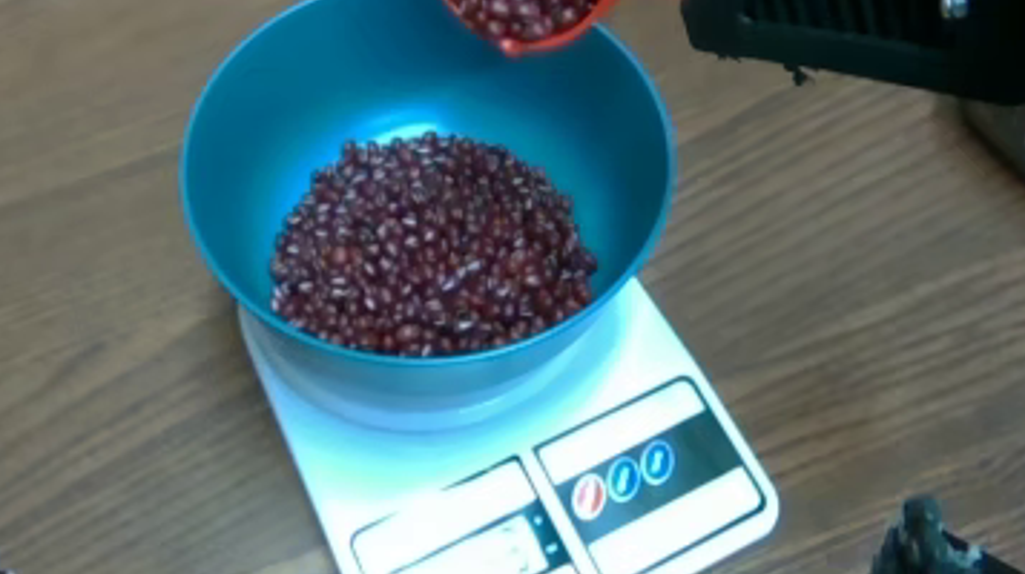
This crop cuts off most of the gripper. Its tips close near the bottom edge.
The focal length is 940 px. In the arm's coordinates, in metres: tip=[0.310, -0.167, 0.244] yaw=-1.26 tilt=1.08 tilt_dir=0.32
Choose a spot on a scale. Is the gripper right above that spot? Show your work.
Scale: at (523, 506)
Where the gripper would land: below the image
Gap right in the image ≈ 0.028 m
Gap up in the image ≈ 0.088 m
Image right, in the arm's axes = (cos(yaw), sin(yaw)) = (cos(-1.26), sin(-1.26)) = (0.306, -0.952)
Image up, in the arm's axes = (-sin(yaw), cos(yaw)) = (0.952, 0.306)
Move = gap right × image right + gap up × image up = 0.028 × (0.306, -0.952) + 0.088 × (0.952, 0.306) = (0.092, 0.000) m
New position = tip + move = (0.310, -0.167) + (0.092, 0.000) = (0.402, -0.167) m
Distance to move = √(0.092² + 0.000²) = 0.092 m
Lined up (within 0.02 m)? 0.092 ≥ 0.02, so no
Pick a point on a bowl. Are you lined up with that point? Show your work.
Bowl: at (363, 67)
Where the gripper would land: below the image
Gap right in the image ≈ -0.033 m
Gap up in the image ≈ 0.249 m
Image right, in the arm's axes = (cos(yaw), sin(yaw)) = (cos(-1.26), sin(-1.26)) = (0.306, -0.952)
Image up, in the arm's axes = (-sin(yaw), cos(yaw)) = (0.952, 0.306)
Move = gap right × image right + gap up × image up = -0.033 × (0.306, -0.952) + 0.249 × (0.952, 0.306) = (0.227, 0.108) m
New position = tip + move = (0.310, -0.167) + (0.227, 0.108) = (0.537, -0.059) m
Distance to move = √(0.227² + 0.108²) = 0.251 m
Lined up (within 0.02 m)? 0.251 ≥ 0.02, so no
